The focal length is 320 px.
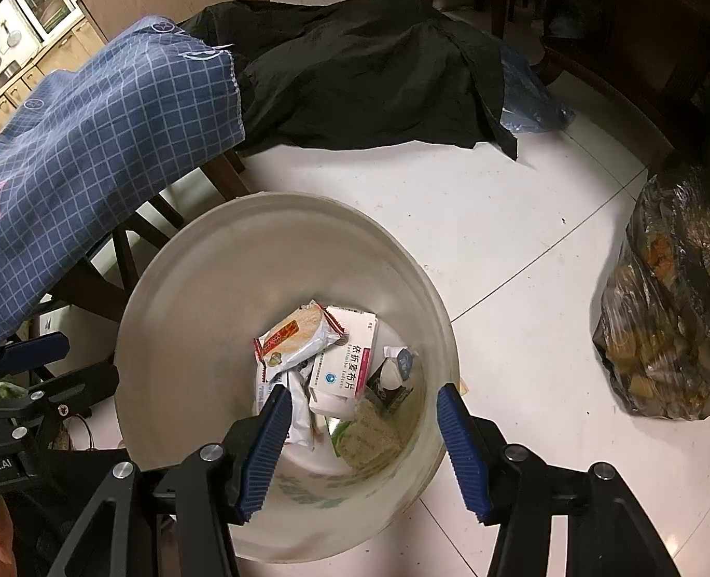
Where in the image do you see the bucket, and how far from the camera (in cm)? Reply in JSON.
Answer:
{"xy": [262, 225], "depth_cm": 24.8}

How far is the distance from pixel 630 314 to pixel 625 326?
2.2 cm

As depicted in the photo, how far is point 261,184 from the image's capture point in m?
0.71

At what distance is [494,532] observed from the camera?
14.26 inches

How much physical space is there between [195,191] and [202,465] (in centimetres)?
82.4

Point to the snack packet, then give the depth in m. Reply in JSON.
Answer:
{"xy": [298, 339], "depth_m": 0.331}

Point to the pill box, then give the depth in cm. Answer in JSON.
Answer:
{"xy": [350, 370], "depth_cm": 35.2}

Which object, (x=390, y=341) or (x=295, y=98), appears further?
(x=295, y=98)

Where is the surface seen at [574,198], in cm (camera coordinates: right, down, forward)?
(47.7, -20.6, 55.8)

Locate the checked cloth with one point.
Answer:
(81, 163)

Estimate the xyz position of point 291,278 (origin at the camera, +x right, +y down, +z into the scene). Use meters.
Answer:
(-0.066, -0.010, 0.327)

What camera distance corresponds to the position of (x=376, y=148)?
2.262 ft

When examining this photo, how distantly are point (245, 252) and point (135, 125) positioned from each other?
0.15 meters

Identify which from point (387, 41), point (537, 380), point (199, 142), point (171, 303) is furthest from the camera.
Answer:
point (387, 41)

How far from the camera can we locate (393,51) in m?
0.56

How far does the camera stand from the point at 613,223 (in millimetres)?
519

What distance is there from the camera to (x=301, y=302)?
375 millimetres

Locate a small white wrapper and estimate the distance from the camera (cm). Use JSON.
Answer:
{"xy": [391, 380], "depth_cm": 33.0}

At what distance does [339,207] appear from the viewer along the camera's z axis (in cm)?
20.6

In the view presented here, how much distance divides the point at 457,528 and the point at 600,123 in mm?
1066

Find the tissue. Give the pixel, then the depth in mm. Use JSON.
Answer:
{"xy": [371, 435], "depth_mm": 298}

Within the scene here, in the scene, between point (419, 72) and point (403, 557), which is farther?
point (419, 72)

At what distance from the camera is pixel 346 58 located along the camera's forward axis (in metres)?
0.54
